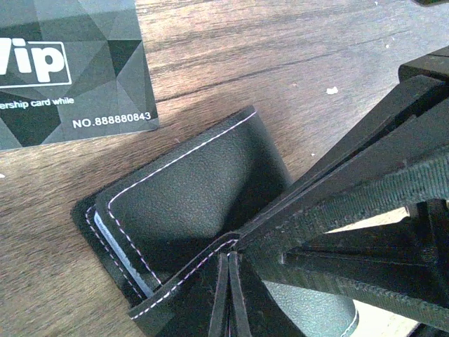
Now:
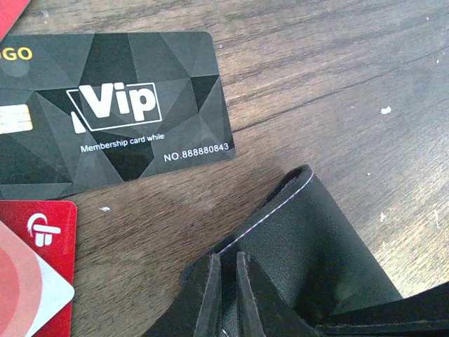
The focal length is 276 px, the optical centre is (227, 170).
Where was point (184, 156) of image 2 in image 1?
[98, 123]
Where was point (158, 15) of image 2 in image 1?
out of view
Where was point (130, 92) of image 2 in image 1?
[33, 50]
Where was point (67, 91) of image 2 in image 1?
out of view
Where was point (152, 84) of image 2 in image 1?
[60, 44]
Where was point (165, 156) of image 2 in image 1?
[75, 122]
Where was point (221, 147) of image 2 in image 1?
[142, 117]
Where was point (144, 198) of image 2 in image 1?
[48, 166]
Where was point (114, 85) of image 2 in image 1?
[12, 40]
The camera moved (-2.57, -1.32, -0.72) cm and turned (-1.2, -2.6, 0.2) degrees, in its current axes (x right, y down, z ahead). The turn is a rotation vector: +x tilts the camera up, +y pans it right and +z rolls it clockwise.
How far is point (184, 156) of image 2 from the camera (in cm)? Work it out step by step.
In image 1: (98, 123)
Lens distortion: small
Without the rotation = (98, 123) rotated by (1.2, 2.6, -0.2) degrees = (112, 118)
Disparity in x = 112 - 184 = -72 px
Pixels from centre = 112 - 227 = -115 px
Depth = (focal length × move right - pixels from centre × move ahead) / disparity = (276 × (-2.57) - (-115) × (-0.72)) / (-72) = (-709.32 - 82.8) / (-72) = -792.12 / (-72) = 11.0 cm
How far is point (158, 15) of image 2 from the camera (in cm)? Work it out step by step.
In image 1: out of view, so can't triangulate
Estimated depth ≈ 10.6 cm
